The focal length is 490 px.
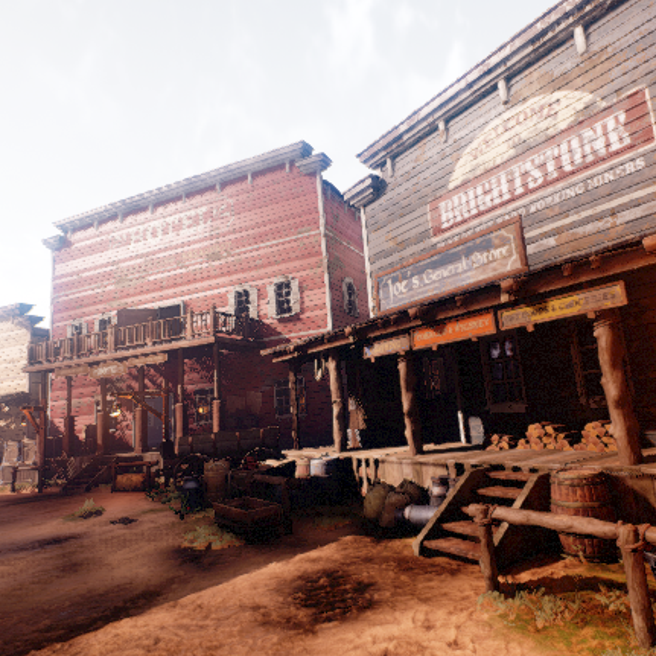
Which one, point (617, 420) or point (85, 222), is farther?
point (85, 222)

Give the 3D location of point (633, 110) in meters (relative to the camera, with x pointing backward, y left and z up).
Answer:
(-7.74, -5.08, 3.62)

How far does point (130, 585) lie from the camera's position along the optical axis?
6.67 meters

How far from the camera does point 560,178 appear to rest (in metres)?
8.79

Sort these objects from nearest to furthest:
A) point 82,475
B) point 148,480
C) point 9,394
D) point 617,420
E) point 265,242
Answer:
point 617,420, point 148,480, point 82,475, point 265,242, point 9,394

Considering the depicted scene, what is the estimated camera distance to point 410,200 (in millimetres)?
12180

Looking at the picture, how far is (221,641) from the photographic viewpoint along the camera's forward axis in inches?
187

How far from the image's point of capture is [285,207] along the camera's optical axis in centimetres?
2033

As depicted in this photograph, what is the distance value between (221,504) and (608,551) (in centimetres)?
627

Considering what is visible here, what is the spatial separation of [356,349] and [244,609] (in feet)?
32.3

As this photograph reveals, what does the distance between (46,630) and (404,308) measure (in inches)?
264

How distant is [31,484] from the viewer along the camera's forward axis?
64.4 ft

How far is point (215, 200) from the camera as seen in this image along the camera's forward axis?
72.4ft

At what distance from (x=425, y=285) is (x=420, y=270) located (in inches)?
12.6

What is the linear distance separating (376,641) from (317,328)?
14.9 metres

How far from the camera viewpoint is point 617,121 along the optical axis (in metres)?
7.95

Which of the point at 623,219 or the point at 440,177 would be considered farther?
the point at 440,177

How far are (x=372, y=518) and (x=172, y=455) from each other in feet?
26.5

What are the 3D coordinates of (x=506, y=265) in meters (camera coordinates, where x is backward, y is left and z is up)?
(-7.45, -2.79, 0.99)

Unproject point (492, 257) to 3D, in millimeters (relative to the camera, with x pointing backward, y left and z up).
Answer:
(-7669, -2653, 1140)

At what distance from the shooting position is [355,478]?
420 inches

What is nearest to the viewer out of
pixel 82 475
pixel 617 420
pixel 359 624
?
pixel 359 624
